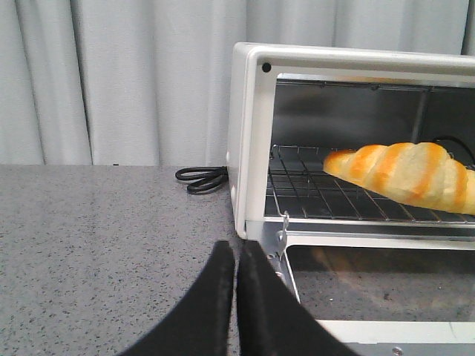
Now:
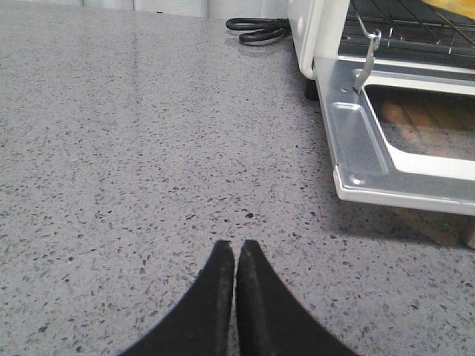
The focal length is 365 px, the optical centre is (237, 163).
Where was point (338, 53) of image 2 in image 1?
[265, 215]
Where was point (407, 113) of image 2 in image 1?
[329, 256]
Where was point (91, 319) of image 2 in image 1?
out of view
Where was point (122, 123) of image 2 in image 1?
[80, 301]
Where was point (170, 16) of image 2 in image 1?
[125, 168]
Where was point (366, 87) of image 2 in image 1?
[287, 248]
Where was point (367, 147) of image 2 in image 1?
hidden
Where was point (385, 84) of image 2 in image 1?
[303, 244]
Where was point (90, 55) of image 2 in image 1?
[51, 224]
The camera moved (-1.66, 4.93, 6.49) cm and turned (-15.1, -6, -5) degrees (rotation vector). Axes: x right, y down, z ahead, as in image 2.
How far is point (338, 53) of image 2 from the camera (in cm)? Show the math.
Match in image 1: (265, 215)
Lens distortion: small
Corrected for the turn = (265, 215) rotated by (15.1, 6, 5) degrees = (303, 122)
Disparity in y = 122 - 53 = 69 px
Pixels from centre = 122 - 163 = -41 px
Depth = (focal length * move down - pixels from centre * move ahead) / disparity = (365 * 4.93 - (-41) * 6.49) / 69 = (1799.45 - (-266.09)) / 69 = 2065.54 / 69 = 29.9 cm
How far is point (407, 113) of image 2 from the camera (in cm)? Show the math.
Match in image 1: (329, 256)
Lens distortion: small
Corrected for the turn = (329, 256) rotated by (15.1, 6, 5) degrees = (363, 168)
Disparity in y = 168 - 113 = 55 px
Pixels from centre = 168 - 163 = 5 px
Depth = (focal length * move down - pixels from centre * move ahead) / disparity = (365 * 4.93 - 5 * 6.49) / 55 = (1799.45 - 32.45) / 55 = 1767 / 55 = 32.1 cm
